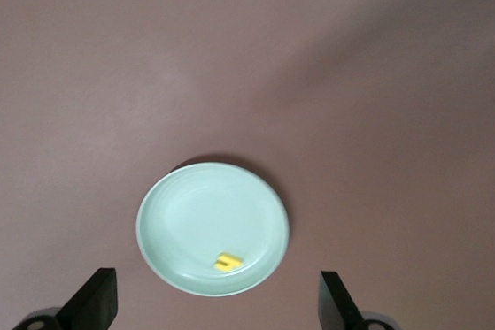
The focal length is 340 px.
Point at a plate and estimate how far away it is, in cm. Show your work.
Position in the image: (213, 225)
Endpoints: (136, 229), (288, 229)
Size in the image = 288 - 136 = 152 px
Physical size ~ 20.0 cm
Distance = focal length * physical size / size in the image = 340 * 20.0 / 152 = 44.7 cm
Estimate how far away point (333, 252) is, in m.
0.488
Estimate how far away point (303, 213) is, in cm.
47.0
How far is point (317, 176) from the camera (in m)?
0.454
